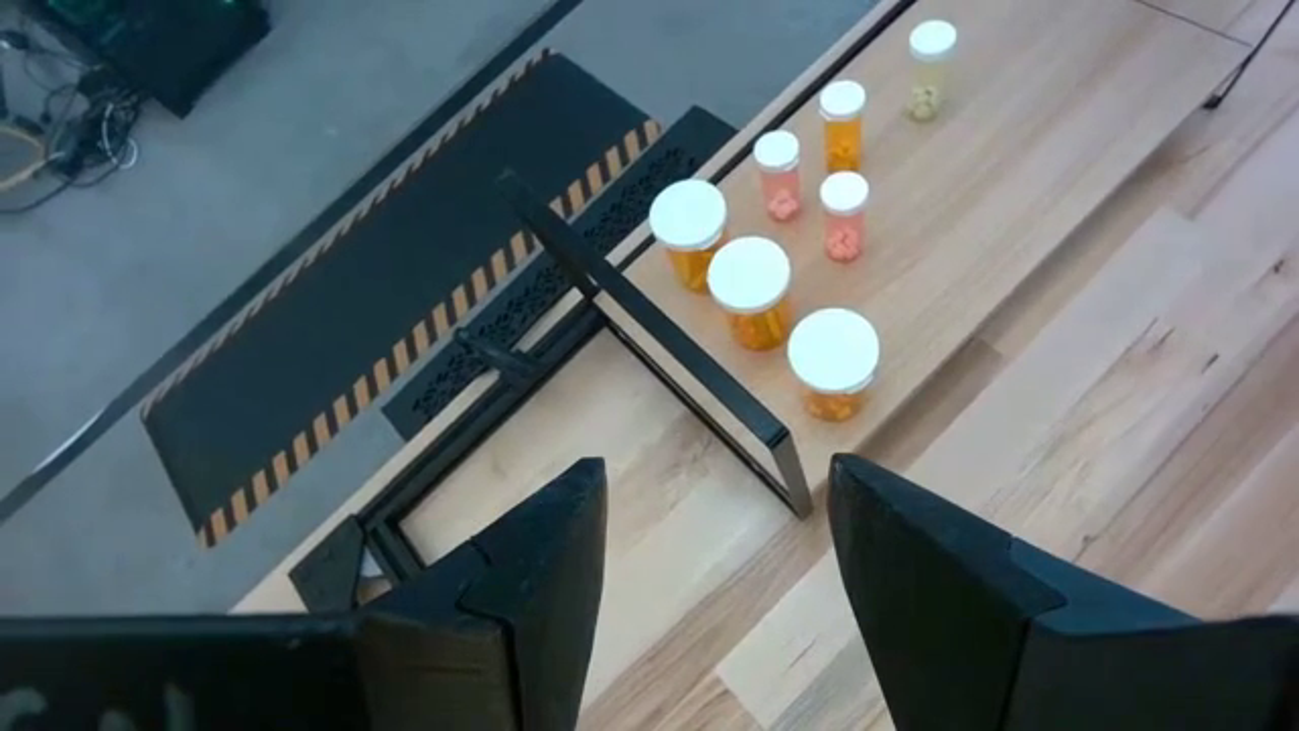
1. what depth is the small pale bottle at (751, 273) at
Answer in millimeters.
Looks like 359 mm.
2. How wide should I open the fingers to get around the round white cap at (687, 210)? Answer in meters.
Roughly 0.044 m.
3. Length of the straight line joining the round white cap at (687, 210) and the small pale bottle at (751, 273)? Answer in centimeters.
Straight line: 5.8 cm.
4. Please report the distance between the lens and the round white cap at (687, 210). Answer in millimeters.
383 mm from the camera.
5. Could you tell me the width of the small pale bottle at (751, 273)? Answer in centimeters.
Around 3.9 cm across.
